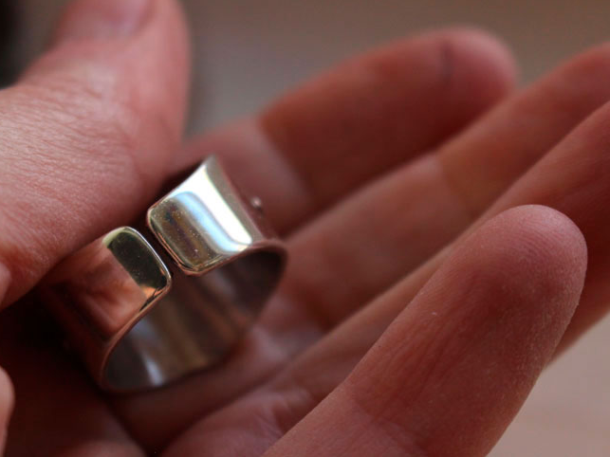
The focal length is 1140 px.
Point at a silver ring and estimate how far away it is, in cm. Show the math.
Pixel: (168, 285)
Opposite edges: (79, 352), (261, 213)
Apparent span = sqrt((261 - 79)**2 + (352 - 213)**2) = 229 px
True span ~ 2.1 cm
Distance from the camera = focal length * true span / apparent span = 1140 * 2.1 / 229 = 10.5 cm
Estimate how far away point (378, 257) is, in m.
0.121
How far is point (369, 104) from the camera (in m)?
0.131
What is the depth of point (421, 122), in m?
0.132
